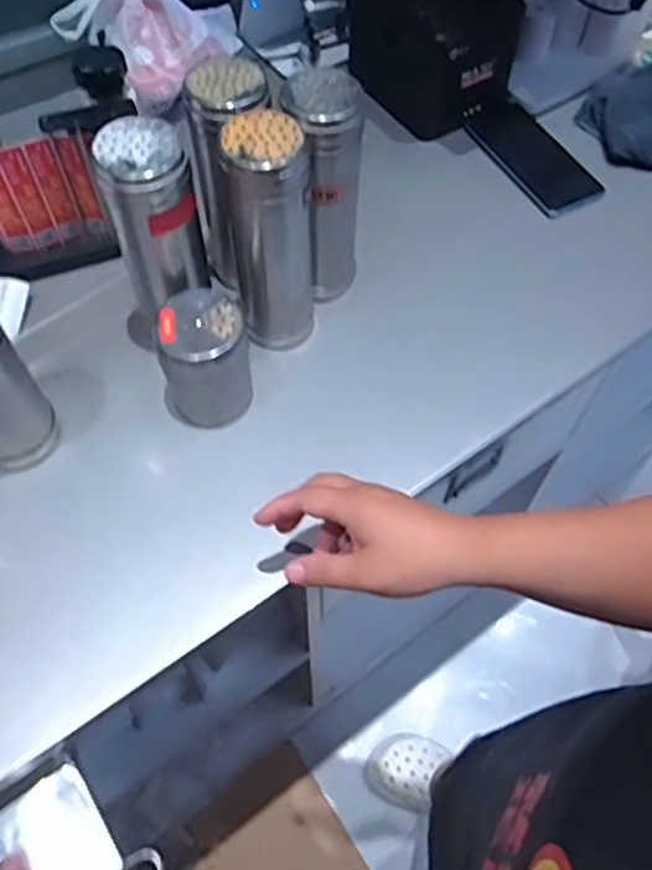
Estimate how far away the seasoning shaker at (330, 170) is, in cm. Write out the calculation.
Edges: (311, 67), (349, 288)
Real size ≈ 18.7 cm
Size in pixels = √((349 - 311)² + (288 - 67)²) = 224 px
Focal length ≈ 730 px
Distance from the camera = focal length · real size / size in pixels = 730 · 18.7 / 224 = 60.9 cm
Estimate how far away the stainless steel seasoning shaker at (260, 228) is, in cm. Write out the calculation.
Edges: (259, 108), (292, 348)
Real size ≈ 19.4 cm
Size in pixels = √((292 - 259)² + (348 - 108)²) = 242 px
Distance from the camera = focal length · real size / size in pixels = 730 · 19.4 / 242 = 58.5 cm
